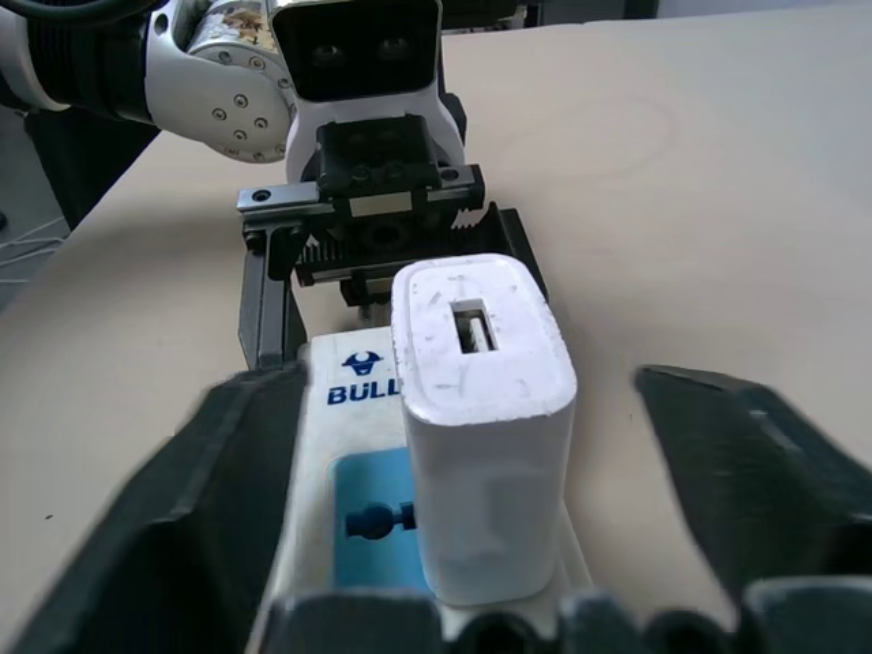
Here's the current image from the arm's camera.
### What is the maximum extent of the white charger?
2.4 inches

